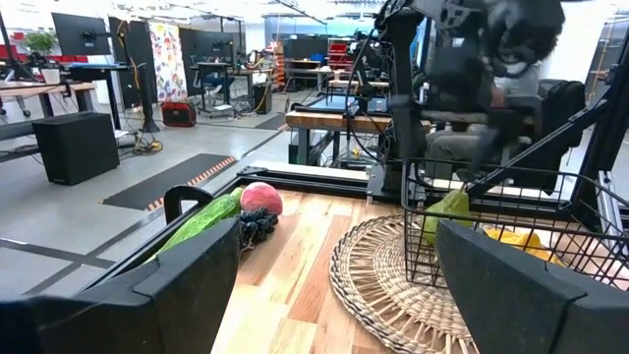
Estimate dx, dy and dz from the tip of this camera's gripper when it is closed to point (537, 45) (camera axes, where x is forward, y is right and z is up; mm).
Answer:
(233, 230, 165)

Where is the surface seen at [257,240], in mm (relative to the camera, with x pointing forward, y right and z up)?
(522, -98, -100)

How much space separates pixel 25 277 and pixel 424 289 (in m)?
2.14

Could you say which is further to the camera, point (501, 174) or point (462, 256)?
point (501, 174)

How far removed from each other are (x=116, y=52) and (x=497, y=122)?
4.76 meters

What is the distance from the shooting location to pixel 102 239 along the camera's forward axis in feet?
6.67

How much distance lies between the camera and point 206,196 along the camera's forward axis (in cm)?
62.1

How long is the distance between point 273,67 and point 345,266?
5.36 meters

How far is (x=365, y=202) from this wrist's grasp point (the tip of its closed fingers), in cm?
58.4

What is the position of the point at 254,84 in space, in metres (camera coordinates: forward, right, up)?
(5.539, -1.089, 1.663)

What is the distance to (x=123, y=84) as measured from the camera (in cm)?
424.6

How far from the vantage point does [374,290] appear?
0.43 meters

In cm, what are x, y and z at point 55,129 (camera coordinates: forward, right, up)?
(263.7, -218.8, 42.1)

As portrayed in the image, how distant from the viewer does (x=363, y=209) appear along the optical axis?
2.137 feet

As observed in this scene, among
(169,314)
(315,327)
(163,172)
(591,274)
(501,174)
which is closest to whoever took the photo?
(169,314)

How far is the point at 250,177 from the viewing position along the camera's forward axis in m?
0.77

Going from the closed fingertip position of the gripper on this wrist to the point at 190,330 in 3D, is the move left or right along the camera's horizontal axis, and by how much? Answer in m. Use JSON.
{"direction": "left", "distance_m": 0.038}

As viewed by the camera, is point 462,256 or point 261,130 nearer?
point 462,256

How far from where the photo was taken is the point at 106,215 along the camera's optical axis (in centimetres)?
231.4

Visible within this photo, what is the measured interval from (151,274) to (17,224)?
2966 millimetres

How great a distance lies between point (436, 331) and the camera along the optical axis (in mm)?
362

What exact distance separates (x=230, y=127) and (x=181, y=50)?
1.74 m

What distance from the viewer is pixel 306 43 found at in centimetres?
515.1

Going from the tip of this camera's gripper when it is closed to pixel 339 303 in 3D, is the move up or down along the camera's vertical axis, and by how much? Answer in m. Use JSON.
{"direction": "down", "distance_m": 0.140}

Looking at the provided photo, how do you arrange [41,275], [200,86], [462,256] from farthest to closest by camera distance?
[200,86] → [41,275] → [462,256]

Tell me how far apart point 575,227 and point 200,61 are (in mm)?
5785

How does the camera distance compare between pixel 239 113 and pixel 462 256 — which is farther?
pixel 239 113
